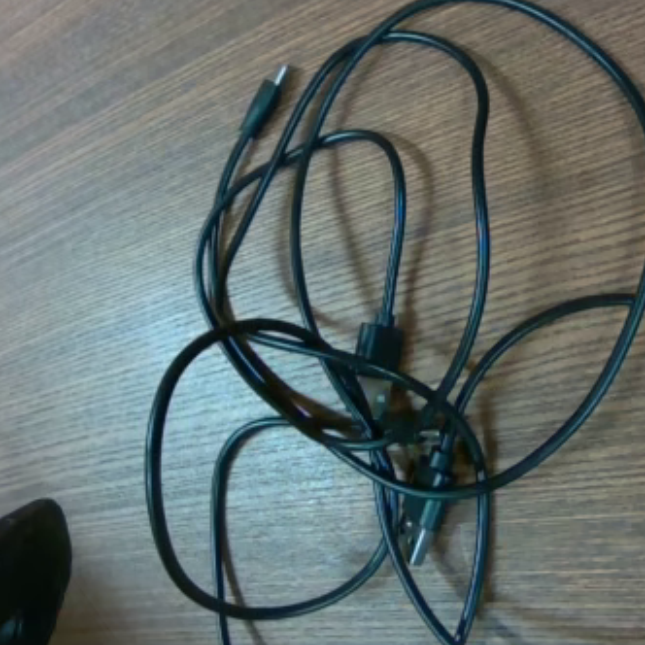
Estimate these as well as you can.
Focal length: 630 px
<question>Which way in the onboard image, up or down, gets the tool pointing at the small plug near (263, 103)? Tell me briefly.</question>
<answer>Up, in the camera frame.</answer>
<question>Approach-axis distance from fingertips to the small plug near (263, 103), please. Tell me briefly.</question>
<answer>The small plug near (263, 103): 166 millimetres.</answer>
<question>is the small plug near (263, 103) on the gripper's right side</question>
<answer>no</answer>
